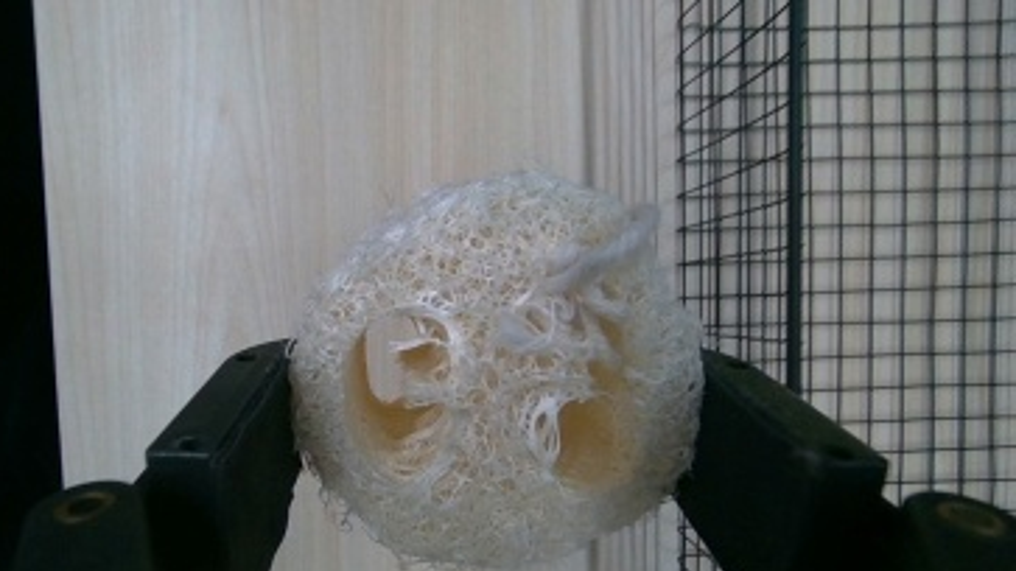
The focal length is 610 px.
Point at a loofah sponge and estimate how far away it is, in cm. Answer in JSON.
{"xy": [499, 370], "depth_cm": 7.3}
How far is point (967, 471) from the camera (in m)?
0.249
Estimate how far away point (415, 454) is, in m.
0.078
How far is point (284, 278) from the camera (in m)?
0.237
